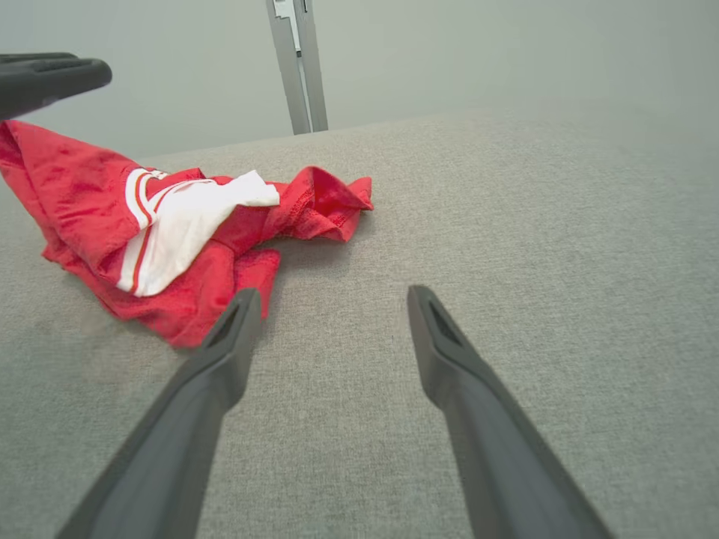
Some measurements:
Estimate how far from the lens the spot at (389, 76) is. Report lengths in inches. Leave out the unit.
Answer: 28.5
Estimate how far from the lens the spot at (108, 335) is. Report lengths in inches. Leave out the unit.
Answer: 9.1
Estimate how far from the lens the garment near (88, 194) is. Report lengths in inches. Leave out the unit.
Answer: 10.6
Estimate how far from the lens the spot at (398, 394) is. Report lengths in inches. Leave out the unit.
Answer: 7.8
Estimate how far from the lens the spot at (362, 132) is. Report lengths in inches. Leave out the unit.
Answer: 17.8
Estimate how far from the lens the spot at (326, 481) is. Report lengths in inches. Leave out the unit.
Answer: 6.9
